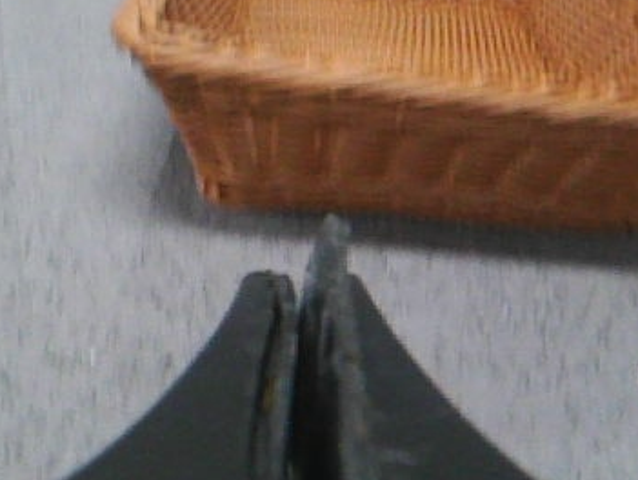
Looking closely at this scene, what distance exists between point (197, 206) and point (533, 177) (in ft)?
0.402

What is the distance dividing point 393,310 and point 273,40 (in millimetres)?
245

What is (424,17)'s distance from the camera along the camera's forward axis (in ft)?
1.792

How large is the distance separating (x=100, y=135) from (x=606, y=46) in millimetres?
253

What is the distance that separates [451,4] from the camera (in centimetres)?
57.6

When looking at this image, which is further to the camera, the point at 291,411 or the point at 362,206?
the point at 362,206

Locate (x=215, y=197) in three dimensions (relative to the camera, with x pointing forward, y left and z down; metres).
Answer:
(0.330, 0.038, -0.016)

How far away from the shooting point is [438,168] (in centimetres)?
31.1

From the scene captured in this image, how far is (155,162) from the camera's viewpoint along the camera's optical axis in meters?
0.362

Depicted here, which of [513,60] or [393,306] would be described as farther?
[513,60]

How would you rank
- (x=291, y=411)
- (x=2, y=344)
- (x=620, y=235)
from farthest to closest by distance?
(x=620, y=235)
(x=2, y=344)
(x=291, y=411)

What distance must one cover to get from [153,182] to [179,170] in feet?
0.050

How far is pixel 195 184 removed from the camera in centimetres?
34.8

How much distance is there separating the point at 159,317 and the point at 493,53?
0.298 metres

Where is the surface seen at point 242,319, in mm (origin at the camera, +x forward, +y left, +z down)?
(108, 9, 9)

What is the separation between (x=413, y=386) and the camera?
3.62 inches

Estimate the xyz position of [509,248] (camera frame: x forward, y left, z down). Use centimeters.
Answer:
(33.0, -7.0, 0.3)

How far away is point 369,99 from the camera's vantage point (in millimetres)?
279

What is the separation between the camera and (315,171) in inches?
12.43

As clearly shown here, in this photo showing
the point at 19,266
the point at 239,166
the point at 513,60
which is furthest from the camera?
the point at 513,60

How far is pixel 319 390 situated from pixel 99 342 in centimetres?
17.1

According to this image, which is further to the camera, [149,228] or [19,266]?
[149,228]

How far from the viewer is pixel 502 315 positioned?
0.959 feet
